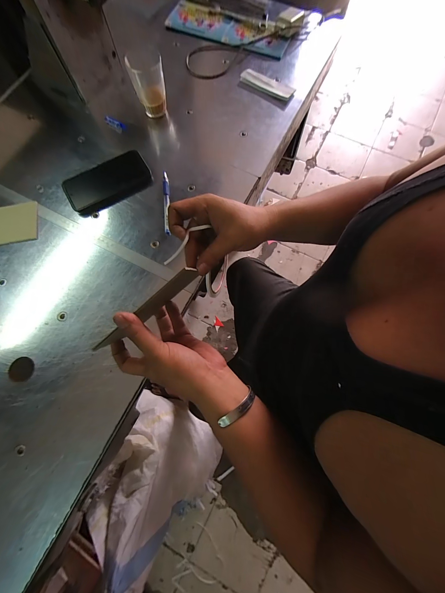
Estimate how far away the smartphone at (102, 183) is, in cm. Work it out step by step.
Opposite edges: (69, 203), (148, 166)
Real size parallel to the image plane ≈ 17.4 cm
Apparent size = √((148 - 69)² + (203 - 166)²) = 87 px
Focal length ≈ 240 px
Depth = focal length · real size / apparent size = 240 · 17.4 / 87 = 48.0 cm
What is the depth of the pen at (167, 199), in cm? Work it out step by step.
Opposite edges: (165, 171), (167, 235)
Real size parallel to the image plane ≈ 12.4 cm
Apparent size = √((167 - 165)² + (235 - 171)²) = 64 px
Depth = focal length · real size / apparent size = 240 · 12.4 / 64 = 46.5 cm
